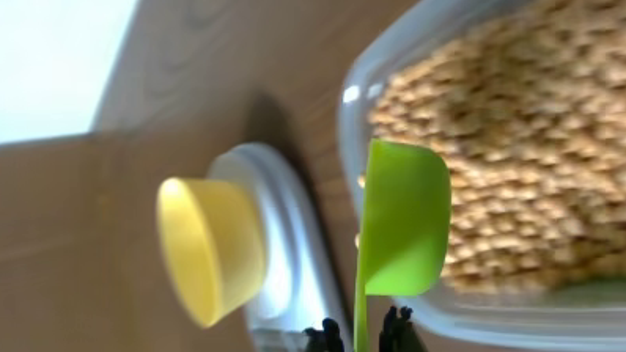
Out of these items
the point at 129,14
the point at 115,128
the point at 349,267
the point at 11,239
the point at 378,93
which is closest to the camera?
the point at 378,93

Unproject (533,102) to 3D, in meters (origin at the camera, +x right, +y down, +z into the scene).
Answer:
(0.074, -0.024, 0.165)

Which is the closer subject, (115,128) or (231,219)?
(231,219)

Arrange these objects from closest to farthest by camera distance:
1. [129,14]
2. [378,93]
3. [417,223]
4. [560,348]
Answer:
[417,223]
[560,348]
[378,93]
[129,14]

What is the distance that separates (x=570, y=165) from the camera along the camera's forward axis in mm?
161

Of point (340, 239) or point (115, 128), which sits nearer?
point (340, 239)

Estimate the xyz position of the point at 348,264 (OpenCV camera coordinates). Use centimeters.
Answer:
(2.7, 6.5, 37.2)

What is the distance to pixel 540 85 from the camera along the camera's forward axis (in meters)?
0.162

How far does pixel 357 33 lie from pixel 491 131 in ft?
0.521

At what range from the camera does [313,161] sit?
0.386 m

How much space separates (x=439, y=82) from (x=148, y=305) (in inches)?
35.47

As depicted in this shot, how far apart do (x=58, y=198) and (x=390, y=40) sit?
1081mm

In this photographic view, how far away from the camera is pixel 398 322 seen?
0.286 feet

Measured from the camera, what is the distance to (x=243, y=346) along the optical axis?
59.0cm

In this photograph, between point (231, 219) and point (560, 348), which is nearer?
point (560, 348)

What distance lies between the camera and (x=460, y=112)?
187mm

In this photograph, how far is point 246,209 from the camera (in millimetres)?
389

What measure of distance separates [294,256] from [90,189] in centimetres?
89.2

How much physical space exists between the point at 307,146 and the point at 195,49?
22.2cm

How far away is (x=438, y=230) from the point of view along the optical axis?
0.391 feet

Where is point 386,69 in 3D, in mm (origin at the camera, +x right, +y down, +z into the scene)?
(29, -42, 200)

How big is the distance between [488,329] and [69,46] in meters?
0.750

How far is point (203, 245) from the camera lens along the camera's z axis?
462mm
